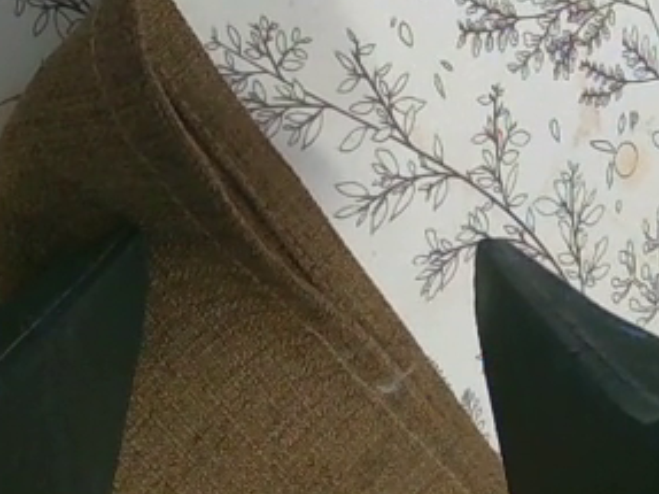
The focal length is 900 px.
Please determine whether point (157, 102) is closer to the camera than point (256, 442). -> Yes
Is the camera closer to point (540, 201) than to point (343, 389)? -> No
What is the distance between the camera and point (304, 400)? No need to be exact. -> About 177 millimeters
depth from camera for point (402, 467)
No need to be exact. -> About 198 millimeters
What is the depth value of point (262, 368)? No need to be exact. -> About 169 millimeters
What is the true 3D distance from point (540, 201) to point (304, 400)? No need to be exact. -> About 75 millimeters
